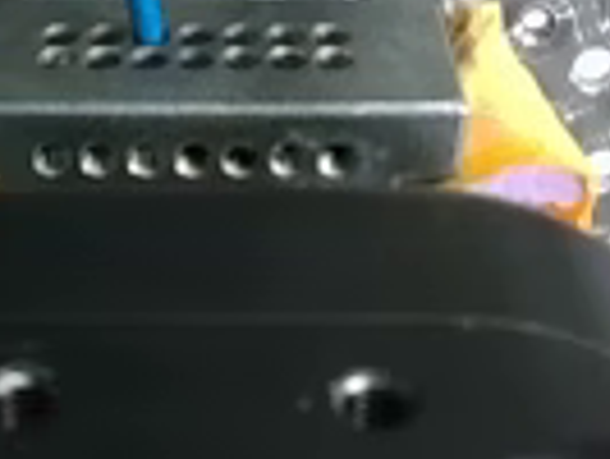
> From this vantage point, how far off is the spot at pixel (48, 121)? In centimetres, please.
13.2 centimetres.
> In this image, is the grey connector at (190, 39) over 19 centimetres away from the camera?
No.
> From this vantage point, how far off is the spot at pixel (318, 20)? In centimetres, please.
14.3 centimetres.
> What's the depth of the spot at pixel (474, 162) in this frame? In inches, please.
5.4 inches.
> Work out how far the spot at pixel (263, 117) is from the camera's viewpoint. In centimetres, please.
13.4 centimetres.
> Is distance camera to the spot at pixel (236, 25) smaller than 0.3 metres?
Yes.
